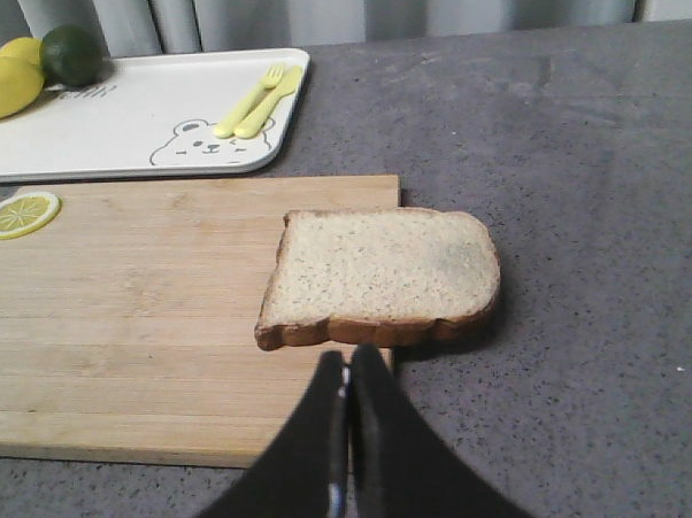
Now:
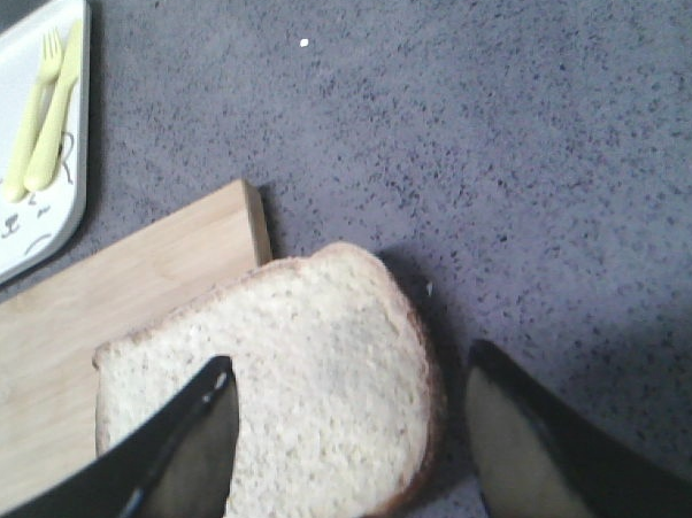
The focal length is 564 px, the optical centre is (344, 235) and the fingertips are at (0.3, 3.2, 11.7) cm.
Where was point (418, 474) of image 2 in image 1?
[480, 312]
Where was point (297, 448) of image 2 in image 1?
[411, 284]
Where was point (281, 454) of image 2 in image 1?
[400, 284]
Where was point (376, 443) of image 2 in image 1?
[459, 295]
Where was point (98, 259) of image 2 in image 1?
[286, 180]
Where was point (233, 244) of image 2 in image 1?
[384, 201]
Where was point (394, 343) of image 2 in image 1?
[482, 262]
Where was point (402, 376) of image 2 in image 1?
[483, 275]
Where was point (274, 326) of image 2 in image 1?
[410, 234]
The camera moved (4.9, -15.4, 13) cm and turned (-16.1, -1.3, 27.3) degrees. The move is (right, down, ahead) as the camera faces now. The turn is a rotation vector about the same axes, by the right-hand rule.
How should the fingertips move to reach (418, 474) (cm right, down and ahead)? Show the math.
Same point in image 1: (480, 312)
Lens distortion: small
With the camera's turn undone = (480, 312) rotated by (16.1, 1.3, -27.3) degrees = (479, 82)
Disparity in y = 82 - 474 = -392 px
Pixels from centre = 82 - 235 = -153 px
Depth = (focal length * move down - pixels from centre * move ahead) / disparity = (564 * (-15.4) - (-153) * 13) / (-392) = (-8685.6 - (-1989)) / (-392) = -6696.6 / (-392) = 17.1 cm
Right of the camera = (x - centre x) * depth / focal length = (418 - 344) * 17.1 / 564 = 2.2 cm
Down from the camera = (y - centre y) * depth / focal length = (474 - 235) * 17.1 / 564 = 7.2 cm
Offset = (right, down, depth) - fingertips = (2.2, 7.2, 17.1) - (0.3, 3.2, 11.7) = (1.9, 4.0, 5.4) cm
Between the fingers? no
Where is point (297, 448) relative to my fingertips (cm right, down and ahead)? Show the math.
Same point in image 1: (411, 284)
Lens distortion: small
With the camera's turn undone = (411, 284) rotated by (16.1, 1.3, -27.3) degrees = (403, 89)
Disparity in y = 89 - 448 = -359 px
Pixels from centre = 89 - 235 = -146 px
Depth = (focal length * move down - pixels from centre * move ahead) / disparity = (564 * (-15.4) - (-146) * 13) / (-359) = (-8685.6 - (-1898)) / (-359) = -6787.6 / (-359) = 18.9 cm
Right of the camera = (x - centre x) * depth / focal length = (297 - 344) * 18.9 / 564 = -1.6 cm
Down from the camera = (y - centre y) * depth / focal length = (448 - 235) * 18.9 / 564 = 7.1 cm
Offset = (right, down, depth) - fingertips = (-1.6, 7.1, 18.9) - (0.3, 3.2, 11.7) = (-1.9, 3.9, 7.2) cm
Between the fingers? no
